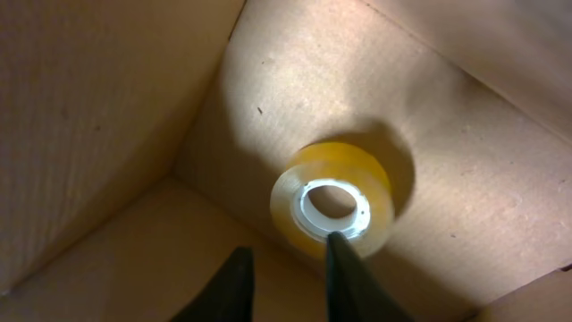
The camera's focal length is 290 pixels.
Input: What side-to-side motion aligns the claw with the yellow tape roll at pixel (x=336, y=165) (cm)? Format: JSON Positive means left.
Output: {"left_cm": -2.2}
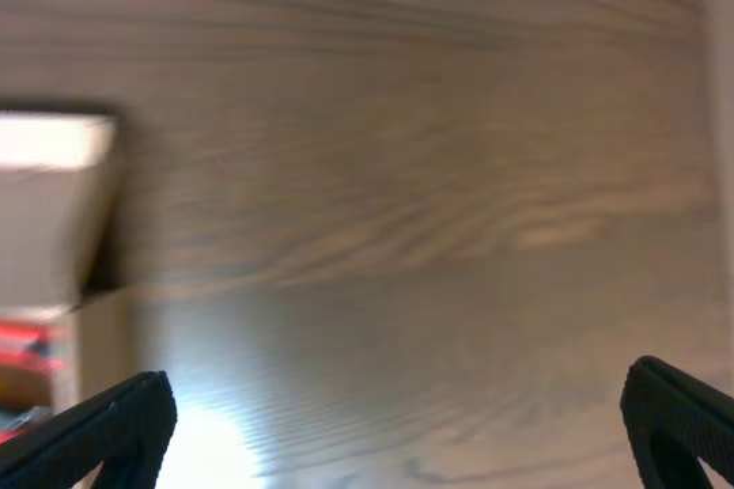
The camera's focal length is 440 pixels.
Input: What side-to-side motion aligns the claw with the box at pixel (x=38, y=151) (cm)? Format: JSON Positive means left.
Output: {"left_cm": 26.0}
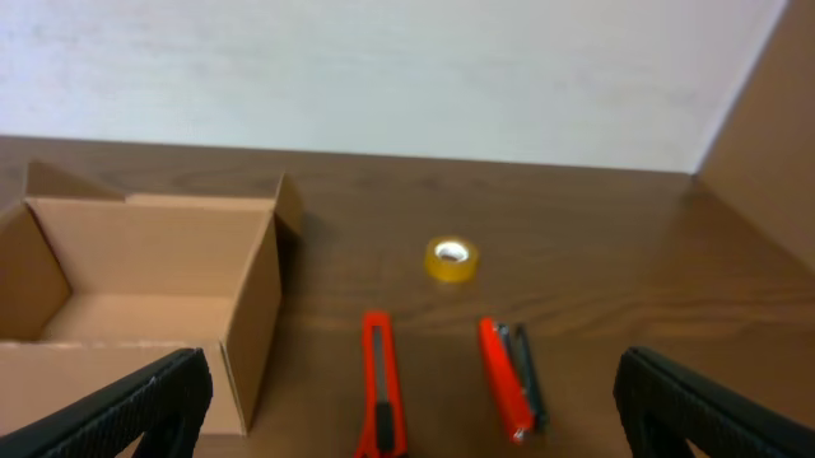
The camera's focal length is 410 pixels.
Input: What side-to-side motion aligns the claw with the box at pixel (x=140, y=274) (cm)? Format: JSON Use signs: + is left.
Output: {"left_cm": 23.3}
